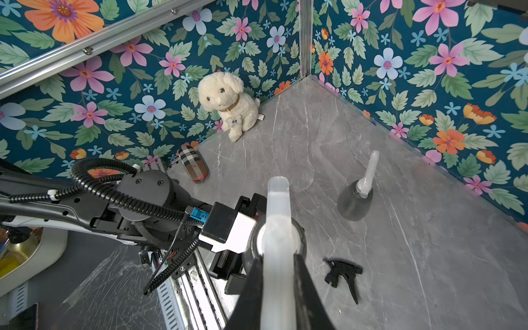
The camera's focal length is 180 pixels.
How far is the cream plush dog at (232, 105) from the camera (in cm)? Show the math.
Actual size ≈ 22.7 cm
Edges: (208, 75), (251, 128)
Size in the image = √((251 − 208)² + (128 − 75)²) = 68 px
Depth = focal length × actual size / size in the image = 180 × 22.7 / 68 = 60.1 cm
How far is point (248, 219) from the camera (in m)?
0.20
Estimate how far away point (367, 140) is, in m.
0.65
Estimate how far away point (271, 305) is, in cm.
6.9
